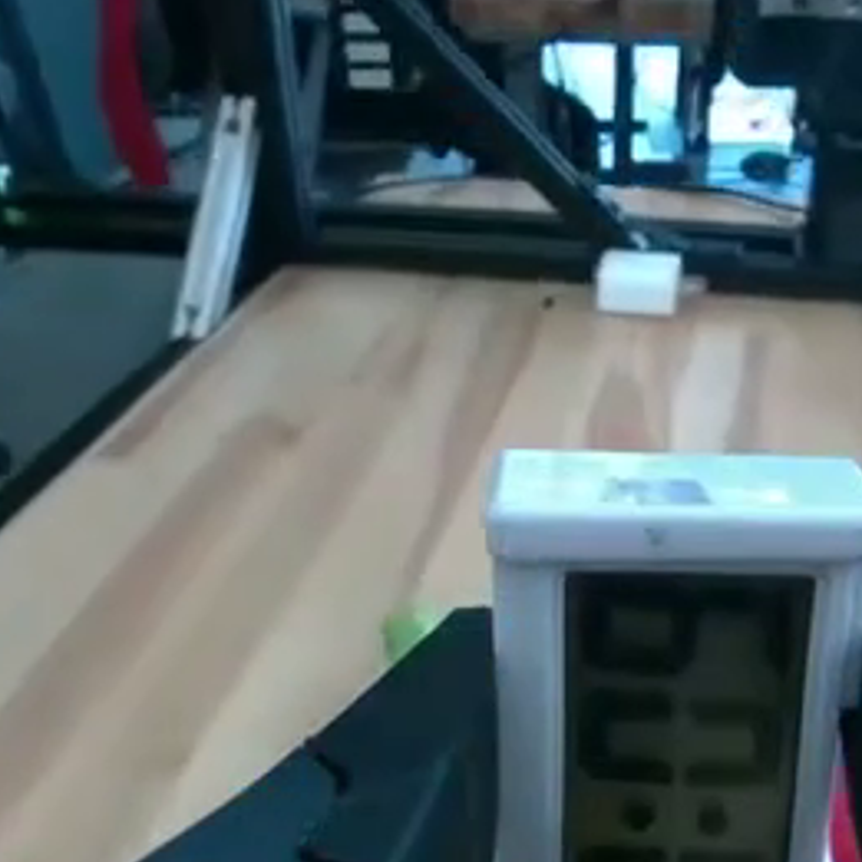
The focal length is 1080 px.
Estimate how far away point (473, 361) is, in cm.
58.7
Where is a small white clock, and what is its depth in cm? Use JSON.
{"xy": [691, 566], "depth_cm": 9.4}
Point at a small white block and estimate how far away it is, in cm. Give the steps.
Pixel: (639, 279)
Edge pixels: (596, 284), (682, 284)
Size in the image = 682 - 596 = 86 px
Actual size ~ 5.0 cm
Distance from the camera = focal length * actual size / size in the image = 1080 * 5.0 / 86 = 62.8 cm
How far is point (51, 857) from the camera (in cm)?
31.9
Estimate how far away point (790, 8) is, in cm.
39.8
